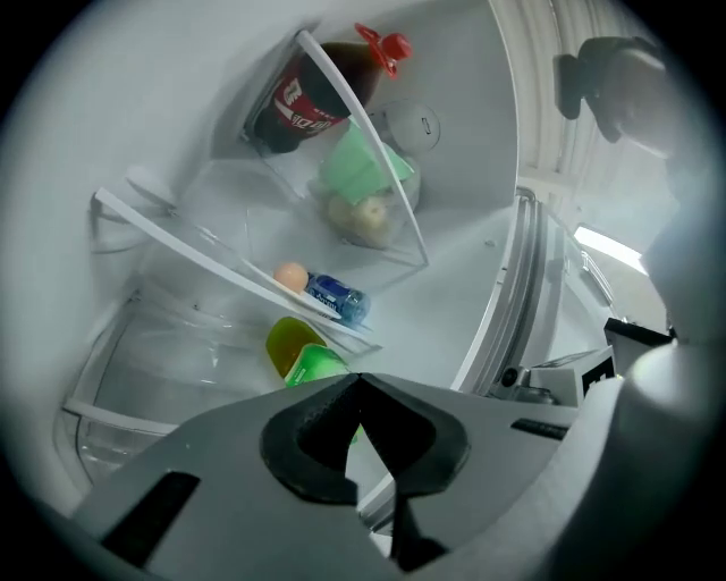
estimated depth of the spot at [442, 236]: 36 cm.
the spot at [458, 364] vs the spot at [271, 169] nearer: The spot at [458, 364].
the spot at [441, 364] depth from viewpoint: 27 cm.
